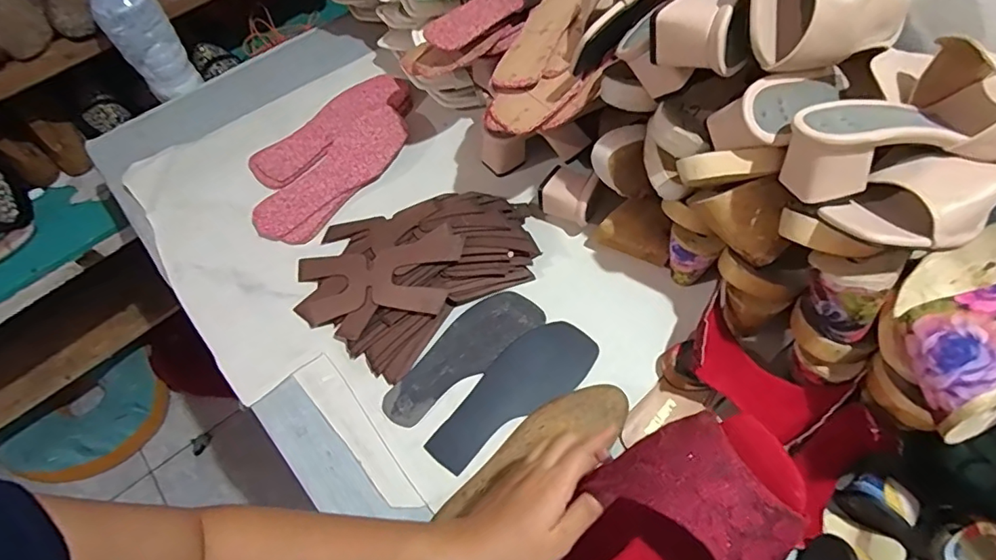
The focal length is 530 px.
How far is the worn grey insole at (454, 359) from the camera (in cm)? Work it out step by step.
Opposite edges: (384, 414), (528, 298)
True size ~ 20.6 cm
Size in pixels = sqrt((528 - 384)**2 + (414 - 298)**2) = 185 px
Depth = focal length * true size / size in pixels = 530 * 20.6 / 185 = 59.0 cm
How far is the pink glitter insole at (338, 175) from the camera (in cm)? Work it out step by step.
Opposite edges: (265, 237), (403, 118)
True size ~ 24.3 cm
Size in pixels = sqrt((403 - 265)**2 + (237 - 118)**2) = 182 px
Depth = focal length * true size / size in pixels = 530 * 24.3 / 182 = 70.8 cm
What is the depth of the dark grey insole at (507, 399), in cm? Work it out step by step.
Opposite edges: (426, 451), (586, 334)
True size ~ 21.4 cm
Size in pixels = sqrt((586 - 426)**2 + (451 - 334)**2) = 198 px
Depth = focal length * true size / size in pixels = 530 * 21.4 / 198 = 57.3 cm
